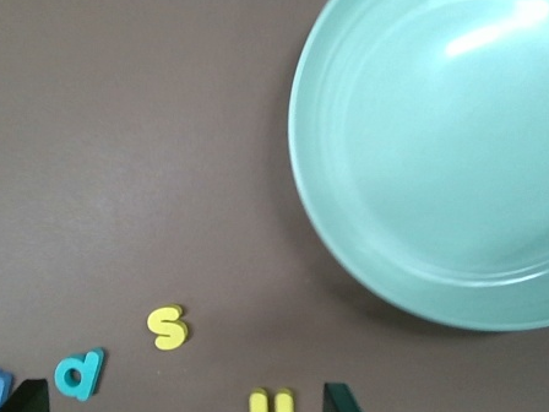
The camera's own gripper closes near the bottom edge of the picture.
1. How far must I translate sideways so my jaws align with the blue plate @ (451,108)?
right by 13.0 centimetres
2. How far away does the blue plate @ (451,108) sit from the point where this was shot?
24.2 centimetres
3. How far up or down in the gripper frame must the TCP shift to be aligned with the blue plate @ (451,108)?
up by 10.8 centimetres
